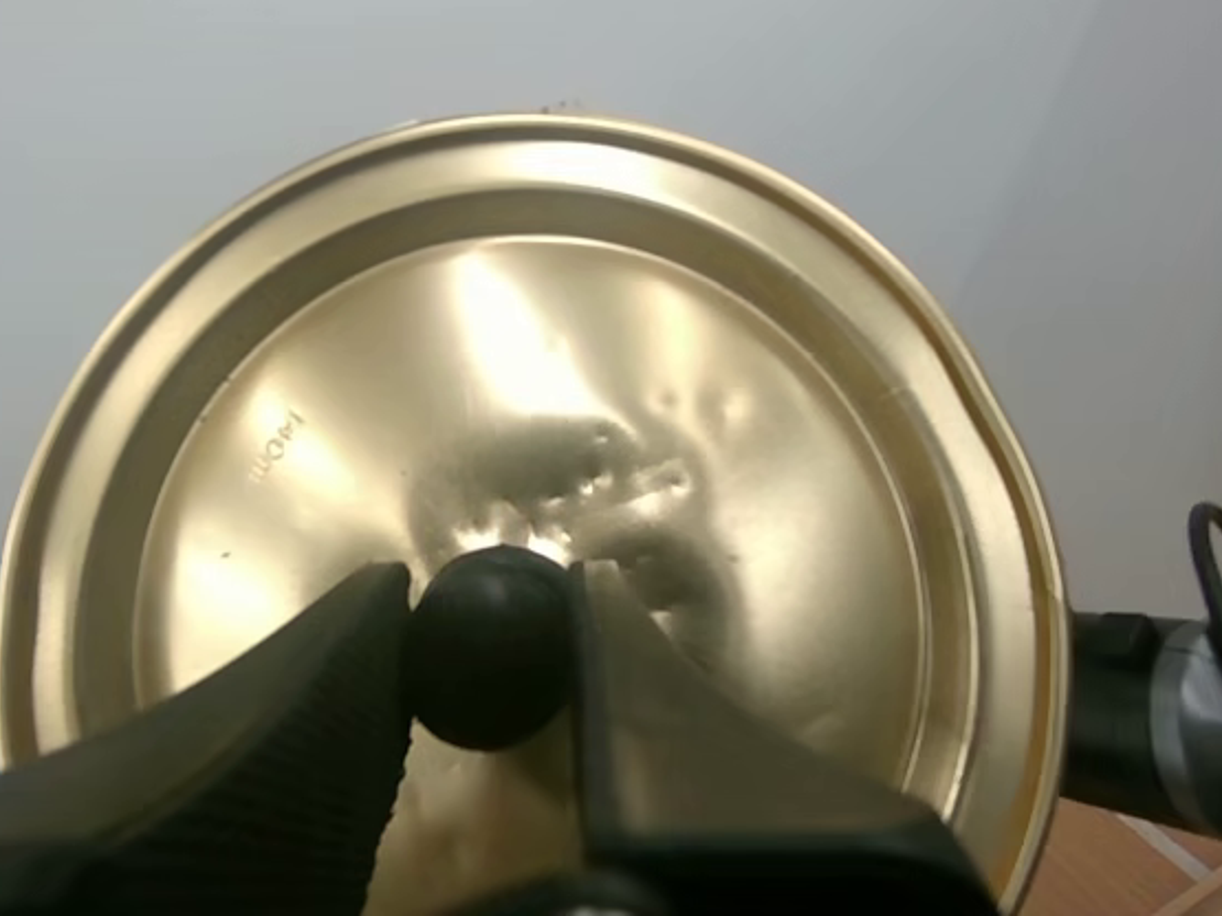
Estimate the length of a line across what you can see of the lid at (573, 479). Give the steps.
Actual span ≈ 16.0 cm
Opposite edges: (62, 406), (1054, 548)
Span in the image = √((1054 - 62)² + (548 - 406)²) = 1002 px
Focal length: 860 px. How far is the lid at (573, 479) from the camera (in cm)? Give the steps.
Distance = focal length × actual span / span in the image = 860 × 16.0 / 1002 = 13.7 cm
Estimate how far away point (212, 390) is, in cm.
15.0
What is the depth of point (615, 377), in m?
0.146
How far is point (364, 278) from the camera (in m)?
0.152
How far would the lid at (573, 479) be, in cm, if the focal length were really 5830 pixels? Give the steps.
Distance = focal length × actual span / span in the image = 5830 × 16.0 / 1002 = 93.1 cm
